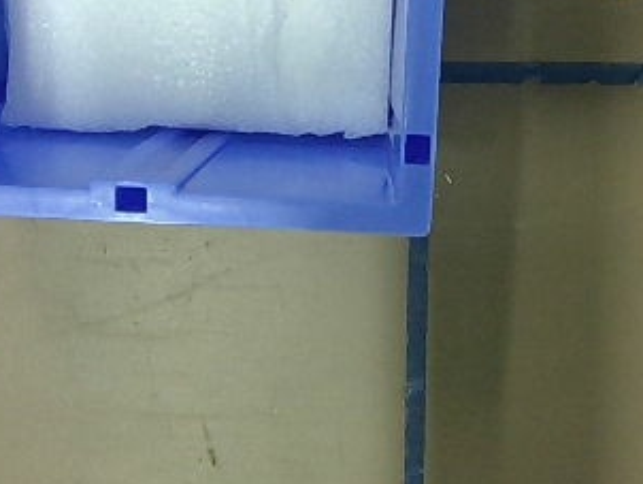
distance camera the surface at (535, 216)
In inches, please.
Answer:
18.5 in
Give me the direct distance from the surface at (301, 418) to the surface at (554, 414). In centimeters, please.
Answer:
12.8 cm
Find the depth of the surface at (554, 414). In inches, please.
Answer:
19.4 in
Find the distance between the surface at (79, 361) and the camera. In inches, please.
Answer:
19.5 in
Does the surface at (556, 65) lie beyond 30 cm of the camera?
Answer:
yes
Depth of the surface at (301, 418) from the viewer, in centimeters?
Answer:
49.9 cm
